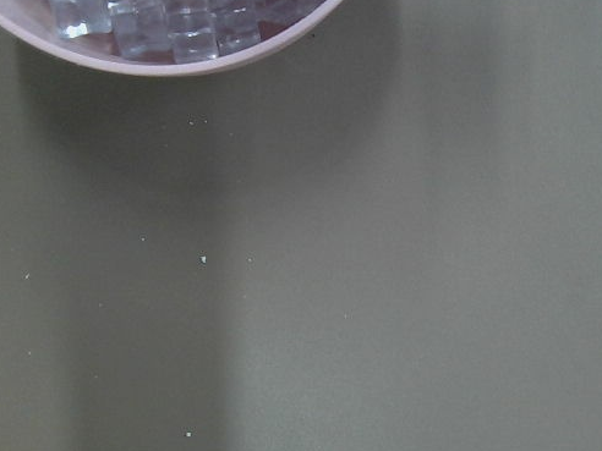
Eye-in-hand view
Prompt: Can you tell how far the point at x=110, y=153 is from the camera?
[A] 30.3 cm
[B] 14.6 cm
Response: A

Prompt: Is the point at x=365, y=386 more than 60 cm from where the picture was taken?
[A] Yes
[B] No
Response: B

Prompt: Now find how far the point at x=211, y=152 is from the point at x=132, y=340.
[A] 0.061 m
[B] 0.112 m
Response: B

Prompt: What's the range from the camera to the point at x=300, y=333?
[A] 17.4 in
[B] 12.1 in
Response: B

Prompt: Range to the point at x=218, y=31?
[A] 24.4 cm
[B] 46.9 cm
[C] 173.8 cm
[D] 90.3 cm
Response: A

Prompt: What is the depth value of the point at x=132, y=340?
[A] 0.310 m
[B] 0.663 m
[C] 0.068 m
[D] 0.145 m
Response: A

